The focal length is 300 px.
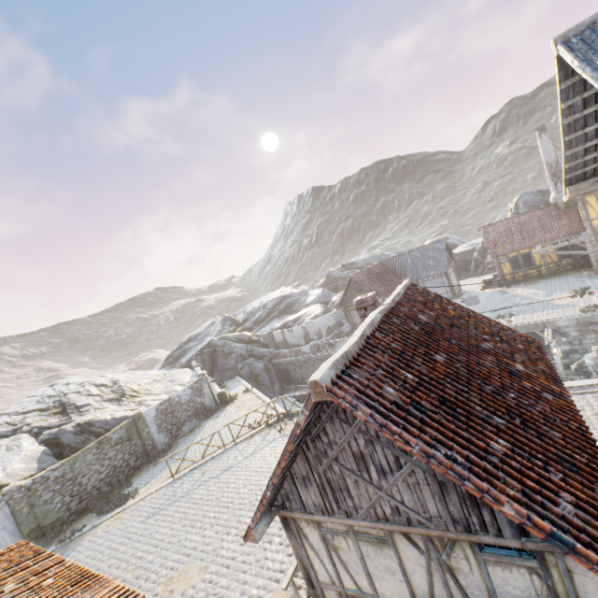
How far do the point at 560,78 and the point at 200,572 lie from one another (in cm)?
1611

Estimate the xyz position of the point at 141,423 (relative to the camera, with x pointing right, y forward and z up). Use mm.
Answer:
(-10317, 19594, -8174)

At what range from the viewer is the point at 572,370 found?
16969mm

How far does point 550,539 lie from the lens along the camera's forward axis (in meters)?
3.25

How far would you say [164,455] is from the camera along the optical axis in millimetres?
19453

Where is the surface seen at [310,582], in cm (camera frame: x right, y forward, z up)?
(26, 676, -641)

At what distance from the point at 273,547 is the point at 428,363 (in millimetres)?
8137

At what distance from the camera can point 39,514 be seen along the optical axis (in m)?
14.8

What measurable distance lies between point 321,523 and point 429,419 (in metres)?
3.70

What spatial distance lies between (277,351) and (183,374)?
33.7 ft

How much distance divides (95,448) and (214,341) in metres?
18.4

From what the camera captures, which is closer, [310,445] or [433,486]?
[433,486]

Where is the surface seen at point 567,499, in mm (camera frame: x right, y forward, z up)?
(3390, 3773, -2529)

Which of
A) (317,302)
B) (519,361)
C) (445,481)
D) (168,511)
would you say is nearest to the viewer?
(445,481)

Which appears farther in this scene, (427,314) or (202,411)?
(202,411)

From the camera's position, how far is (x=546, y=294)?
71.3ft

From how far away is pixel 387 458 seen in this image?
4.77 metres

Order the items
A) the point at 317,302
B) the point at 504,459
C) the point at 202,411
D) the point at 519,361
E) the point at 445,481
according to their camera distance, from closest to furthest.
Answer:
the point at 504,459 → the point at 445,481 → the point at 519,361 → the point at 202,411 → the point at 317,302

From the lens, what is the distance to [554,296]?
20.8 m

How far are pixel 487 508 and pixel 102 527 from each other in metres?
17.3

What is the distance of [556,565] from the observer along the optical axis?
4172 millimetres

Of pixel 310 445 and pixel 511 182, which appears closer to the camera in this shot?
pixel 310 445

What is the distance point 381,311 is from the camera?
7.20 meters
